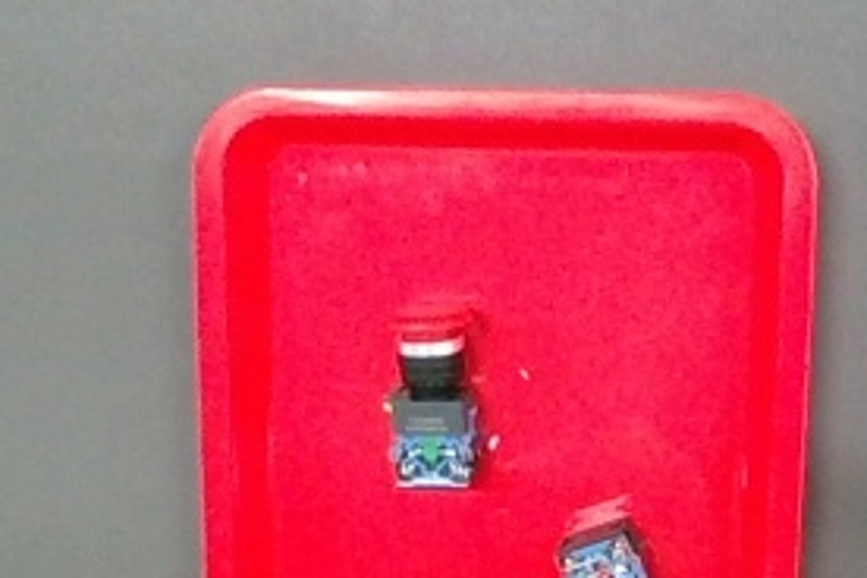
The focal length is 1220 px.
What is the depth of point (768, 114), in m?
0.50
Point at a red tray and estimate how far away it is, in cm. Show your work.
Location: (617, 237)
Edges: (201, 463), (801, 471)
Size in pixels = √((801 - 201)² + (471 - 463)²) = 600 px
Actual size ≈ 27.0 cm
Depth = focal length · actual size / size in pixels = 1220 · 27.0 / 600 = 54.9 cm
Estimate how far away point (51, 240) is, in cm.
56.3
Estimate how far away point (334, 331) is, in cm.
55.5
